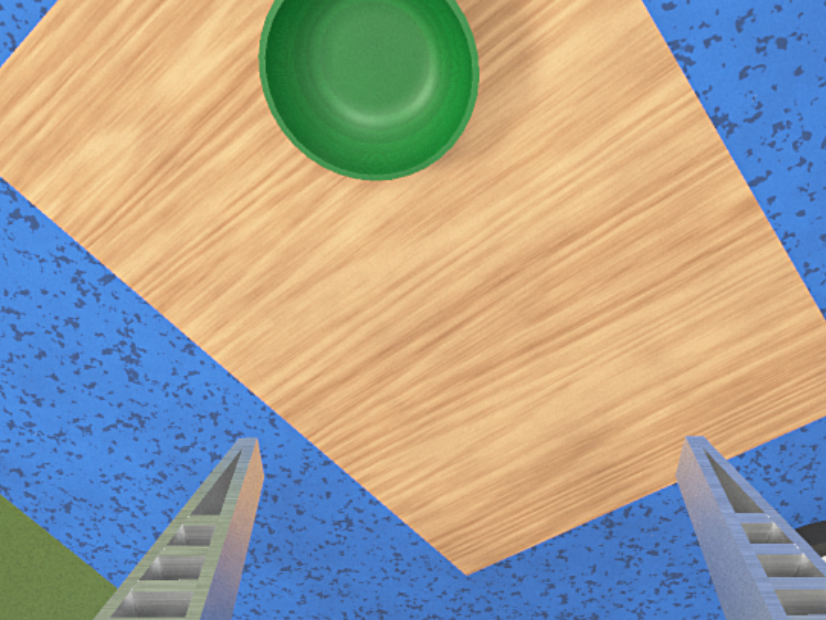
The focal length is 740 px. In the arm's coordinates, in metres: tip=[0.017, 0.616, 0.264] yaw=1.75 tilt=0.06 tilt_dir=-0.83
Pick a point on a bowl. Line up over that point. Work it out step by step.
Bowl: pixel (370, 81)
Spot straight below the gripper: (474, 126)
Error right in the image ~ -0.050 m
Error up in the image ~ 0.022 m
Image right, in the arm's axes = (cos(yaw), sin(yaw)) = (cos(1.75), sin(1.75)) = (-0.178, 0.984)
Image up, in the arm's axes = (-sin(yaw), cos(yaw)) = (-0.984, -0.178)
Move = error right * image right + error up * image up = -0.050 * (-0.178, 0.984) + 0.022 * (-0.984, -0.178) = (-0.013, -0.053) m
Goal = tip + move = (0.017, 0.616) + (-0.013, -0.053) = (0.004, 0.563) m
Length of the move = sqrt((-0.013)**2 + (-0.053)**2) = 0.055 m
Already lined up (within 0.02 m)? 0.055 >= 0.02, so no
